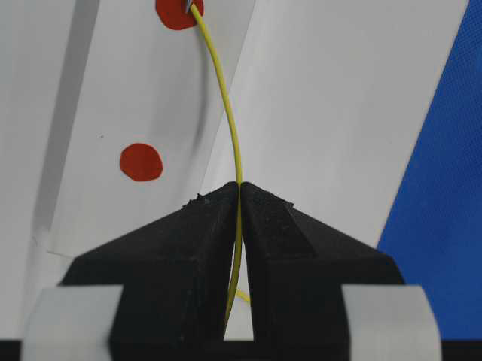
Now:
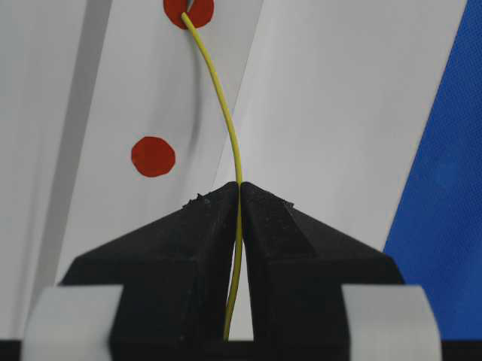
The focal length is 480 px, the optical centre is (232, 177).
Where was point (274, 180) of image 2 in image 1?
[303, 52]
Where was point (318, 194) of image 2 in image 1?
[348, 71]
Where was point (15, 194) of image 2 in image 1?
[28, 54]
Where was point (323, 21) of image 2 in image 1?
out of view
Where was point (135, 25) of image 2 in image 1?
out of view
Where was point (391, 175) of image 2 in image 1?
[425, 55]
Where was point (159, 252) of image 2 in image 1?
on the gripper
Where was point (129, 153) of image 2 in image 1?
[154, 0]
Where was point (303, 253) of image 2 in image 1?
on the gripper
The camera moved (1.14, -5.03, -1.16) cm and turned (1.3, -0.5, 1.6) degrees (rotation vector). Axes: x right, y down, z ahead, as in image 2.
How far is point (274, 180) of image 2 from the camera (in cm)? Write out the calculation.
Same point in image 1: (303, 52)
Lens distortion: small
With the camera's turn undone = (303, 52) rotated by (-1.3, 0.5, -1.6) degrees = (304, 61)
Shift in y = 61 − 180 = -119 px
Pixels from centre = 61 − 177 = -116 px
Depth = (focal length × move down − pixels from centre × move ahead) ÷ shift = (480 × (-5.03) − (-116) × (-1.16)) ÷ (-119) = (-2414.4 − 134.56) ÷ (-119) = -2548.96 ÷ (-119) = 21.4 cm
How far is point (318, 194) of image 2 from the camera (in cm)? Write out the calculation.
Same point in image 1: (348, 71)
Lens distortion: small
With the camera's turn undone = (348, 71) rotated by (-1.3, 0.5, -1.6) degrees = (349, 79)
Shift in y = 79 − 194 = -115 px
Pixels from centre = 79 − 177 = -98 px
Depth = (focal length × move down − pixels from centre × move ahead) ÷ shift = (480 × (-5.03) − (-98) × (-1.16)) ÷ (-115) = (-2414.4 − 113.68) ÷ (-115) = -2528.08 ÷ (-115) = 22.0 cm
